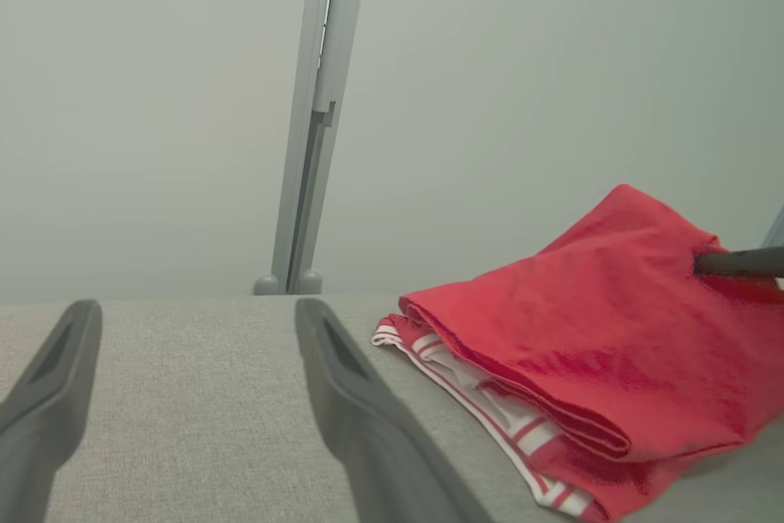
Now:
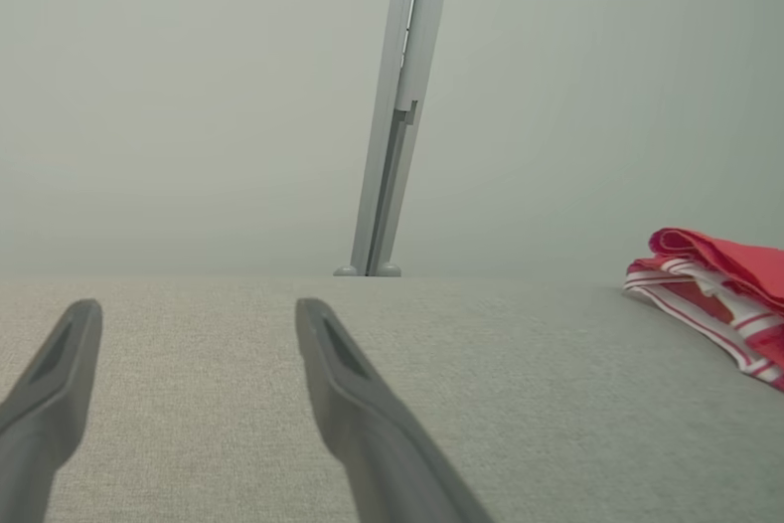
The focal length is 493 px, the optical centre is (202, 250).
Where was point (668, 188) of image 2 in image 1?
[573, 192]
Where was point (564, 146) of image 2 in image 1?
[478, 151]
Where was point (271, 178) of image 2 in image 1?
[184, 184]
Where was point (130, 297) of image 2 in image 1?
[5, 337]
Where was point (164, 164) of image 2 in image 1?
[62, 168]
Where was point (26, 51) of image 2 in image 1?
out of view
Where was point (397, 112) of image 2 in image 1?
[315, 114]
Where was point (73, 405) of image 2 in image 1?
on the gripper
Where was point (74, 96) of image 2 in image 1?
out of view
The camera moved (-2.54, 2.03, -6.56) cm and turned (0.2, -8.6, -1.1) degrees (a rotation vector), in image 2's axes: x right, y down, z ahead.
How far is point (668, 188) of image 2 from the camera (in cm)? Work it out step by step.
In image 1: (573, 192)
Lens distortion: too large to triangulate
Estimated depth ~ 73.7 cm
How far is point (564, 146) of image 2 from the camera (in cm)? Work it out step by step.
In image 1: (478, 151)
Lens distortion: too large to triangulate
Estimated depth ~ 71.3 cm
